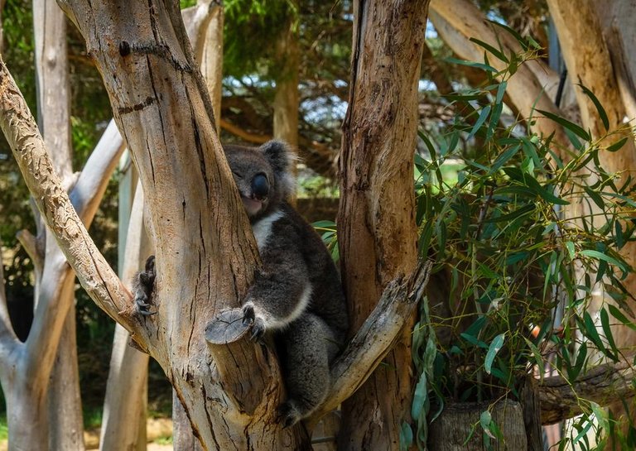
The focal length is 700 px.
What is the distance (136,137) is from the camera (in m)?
1.93

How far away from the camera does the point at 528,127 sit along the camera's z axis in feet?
8.59

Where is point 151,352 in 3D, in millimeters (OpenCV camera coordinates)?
(-532, 404, 2246)

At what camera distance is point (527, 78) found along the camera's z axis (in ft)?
13.3

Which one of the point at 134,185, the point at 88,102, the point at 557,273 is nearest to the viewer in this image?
the point at 557,273

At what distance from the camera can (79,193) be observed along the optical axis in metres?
4.07

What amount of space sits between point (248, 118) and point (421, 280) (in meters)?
5.84

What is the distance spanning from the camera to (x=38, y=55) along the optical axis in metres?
4.34

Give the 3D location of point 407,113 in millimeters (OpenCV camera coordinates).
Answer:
(281, -354, 2229)

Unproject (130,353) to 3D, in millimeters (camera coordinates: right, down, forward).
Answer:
(-1140, 780, 4285)

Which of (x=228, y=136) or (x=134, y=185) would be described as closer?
(x=134, y=185)

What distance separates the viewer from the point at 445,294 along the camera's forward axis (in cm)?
340

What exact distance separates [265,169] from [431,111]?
16.1 ft

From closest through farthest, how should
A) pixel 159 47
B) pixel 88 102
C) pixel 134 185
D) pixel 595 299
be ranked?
pixel 159 47, pixel 595 299, pixel 134 185, pixel 88 102

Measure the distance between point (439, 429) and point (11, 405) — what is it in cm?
286

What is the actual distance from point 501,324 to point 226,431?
3.42 feet

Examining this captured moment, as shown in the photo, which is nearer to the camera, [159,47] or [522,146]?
[159,47]

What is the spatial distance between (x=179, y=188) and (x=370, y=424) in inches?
41.0

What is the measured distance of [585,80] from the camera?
3498 mm

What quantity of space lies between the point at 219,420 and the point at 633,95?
8.39ft

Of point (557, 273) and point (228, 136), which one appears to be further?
point (228, 136)

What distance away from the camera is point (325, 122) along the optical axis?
25.3ft

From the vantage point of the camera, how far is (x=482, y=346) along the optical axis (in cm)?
235
